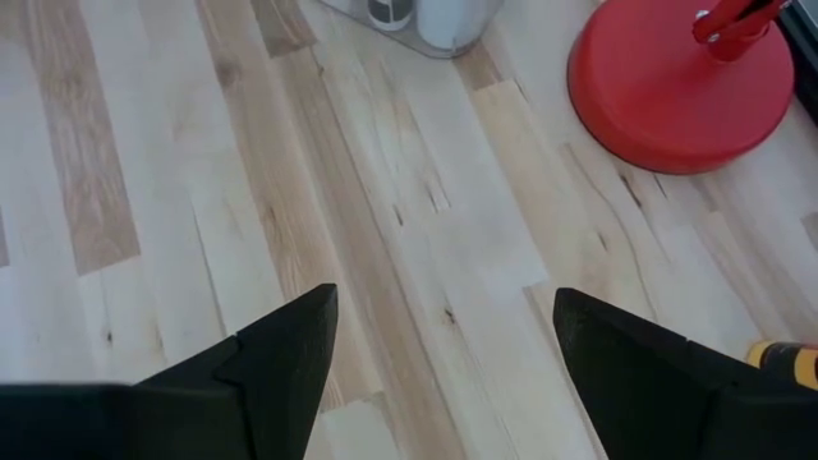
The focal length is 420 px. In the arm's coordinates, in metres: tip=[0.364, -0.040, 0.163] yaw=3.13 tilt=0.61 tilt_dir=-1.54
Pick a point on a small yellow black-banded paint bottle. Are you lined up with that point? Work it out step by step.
Small yellow black-banded paint bottle: at (782, 358)
Where the gripper would land if lowered straight down: (433, 323)
Error right in the image ≈ 0.207 m
Error up in the image ≈ -0.021 m
Image right, in the arm's axes = (cos(yaw), sin(yaw)) = (cos(3.13), sin(3.13)) = (-1.000, 0.012)
Image up, in the arm's axes = (-sin(yaw), cos(yaw)) = (-0.012, -1.000)
Move = error right * image right + error up * image up = 0.207 * (-1.000, 0.012) + (-0.021) * (-0.012, -1.000) = (-0.207, 0.023) m
New position = tip + move = (0.364, -0.040) + (-0.207, 0.023) = (0.157, -0.017) m
Distance to move = sqrt((-0.207)^2 + 0.023^2) = 0.208 m
Lined up (within 0.02 m)? 0.208 >= 0.02, so no
